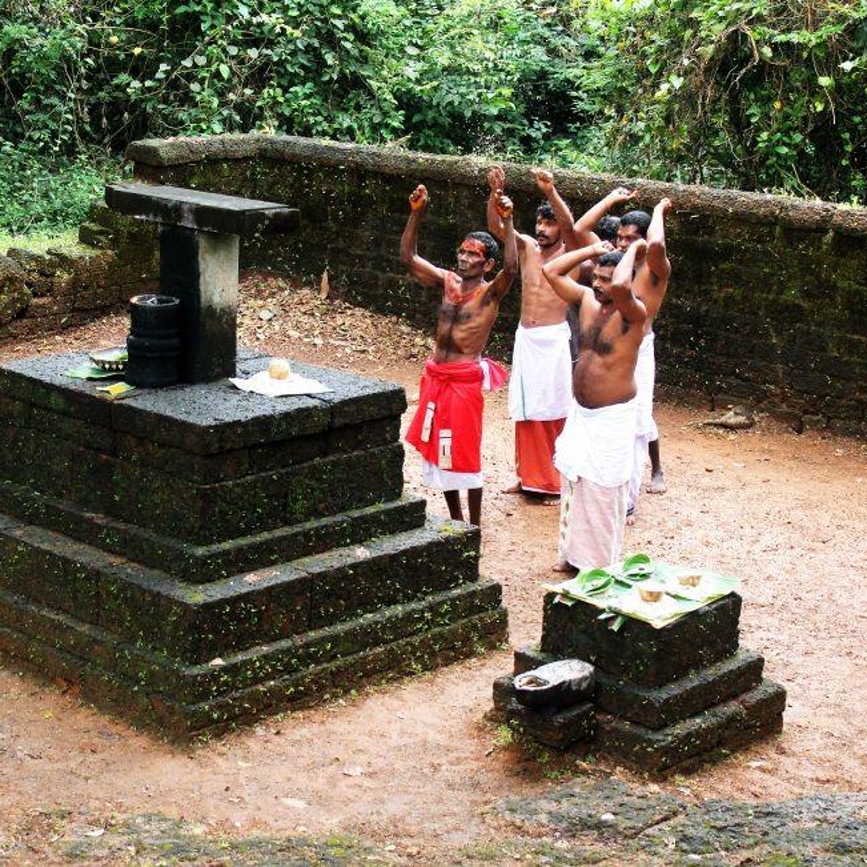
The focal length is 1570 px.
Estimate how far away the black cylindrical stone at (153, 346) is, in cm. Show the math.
Edges: (157, 293), (152, 388)
Actual size ≈ 39.5 cm
Apparent size = √((157 − 152)² + (388 − 293)²) = 95 px
Depth = focal length × actual size ÷ apparent size = 1570 × 39.5 ÷ 95 = 652.8 cm
